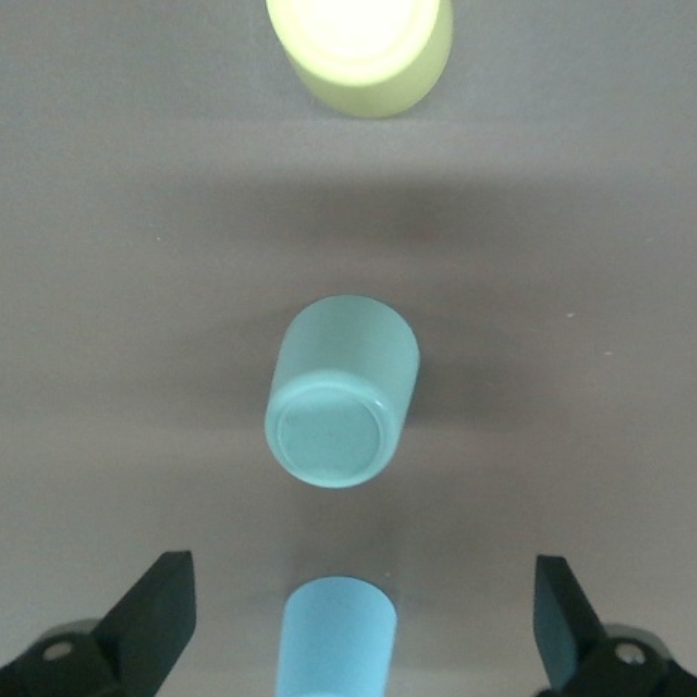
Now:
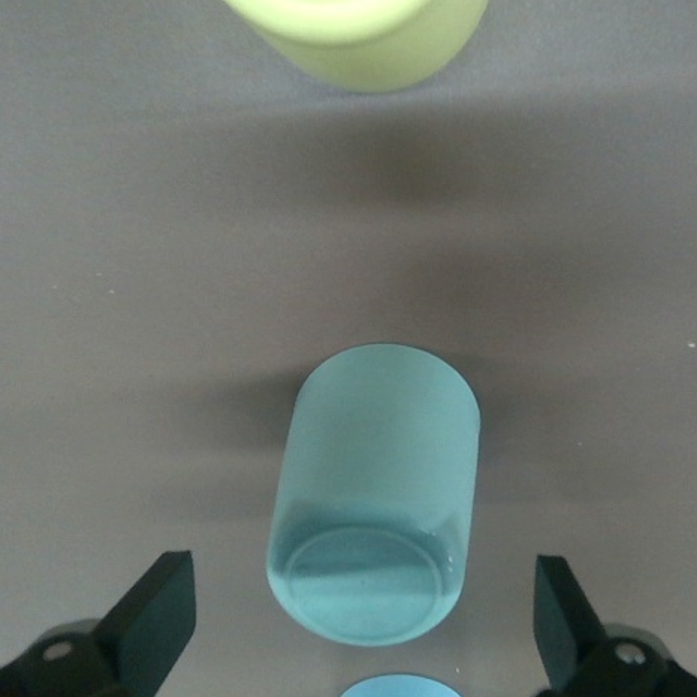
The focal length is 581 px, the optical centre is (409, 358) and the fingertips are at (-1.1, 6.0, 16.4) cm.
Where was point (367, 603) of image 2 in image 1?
[331, 446]
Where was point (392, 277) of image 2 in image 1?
[363, 247]
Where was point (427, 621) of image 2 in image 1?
[371, 467]
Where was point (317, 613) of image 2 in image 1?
[296, 455]
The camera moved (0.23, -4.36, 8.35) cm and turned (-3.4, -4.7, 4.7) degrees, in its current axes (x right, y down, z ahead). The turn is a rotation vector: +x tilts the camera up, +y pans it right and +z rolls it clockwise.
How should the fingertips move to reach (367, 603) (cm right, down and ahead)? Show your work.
Match in image 1: (331, 446)
Lens distortion: small
With the camera's turn undone = (331, 446) rotated by (3.4, 4.7, -4.7) degrees = (385, 415)
Shift in y = 415 - 603 = -188 px
Pixels from centre = 415 - 358 = 57 px
Depth = (focal length * move down - pixels from centre * move ahead) / shift = (581 * (-4.36) - 57 * 8.35) / (-188) = (-2533.16 - 475.95) / (-188) = -3009.11 / (-188) = 16.0 cm
Right of the camera = (x - centre x) * depth / focal length = (367 - 409) * 16.0 / 581 = -1.2 cm
Down from the camera = (y - centre y) * depth / focal length = (603 - 358) * 16.0 / 581 = 6.7 cm
From the fingertips = (right, down, depth) - fingertips = (-1.2, 6.7, 16.0) - (-1.1, 6.0, 16.4) = (-0.1, 0.7, -0.4) cm
Between the fingers? yes
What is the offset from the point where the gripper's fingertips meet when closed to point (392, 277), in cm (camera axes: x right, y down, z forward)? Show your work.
Match in image 1: (363, 247)
Lens distortion: small
With the camera's turn undone = (363, 247) rotated by (3.4, 4.7, -4.7) degrees = (400, 214)
Shift in y = 214 - 277 = -63 px
Pixels from centre = 214 - 358 = -144 px
Depth = (focal length * move down - pixels from centre * move ahead) / shift = (581 * (-4.36) - (-144) * 8.35) / (-63) = (-2533.16 - (-1202.4)) / (-63) = -1330.76 / (-63) = 21.1 cm
Right of the camera = (x - centre x) * depth / focal length = (392 - 409) * 21.1 / 581 = -0.6 cm
Down from the camera = (y - centre y) * depth / focal length = (277 - 358) * 21.1 / 581 = -2.9 cm
From the fingertips = (right, down, depth) - fingertips = (-0.6, -2.9, 21.1) - (-1.1, 6.0, 16.4) = (0.5, -8.9, 4.7) cm
Between the fingers? no
